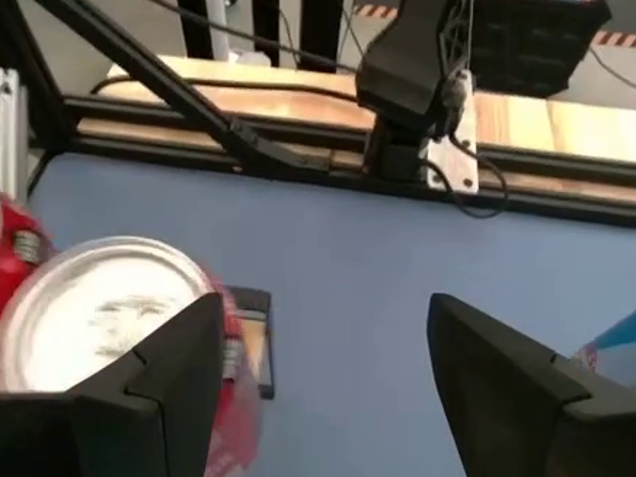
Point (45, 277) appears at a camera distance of 125 mm.
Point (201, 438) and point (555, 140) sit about 551 mm from each other.
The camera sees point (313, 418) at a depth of 366 mm.
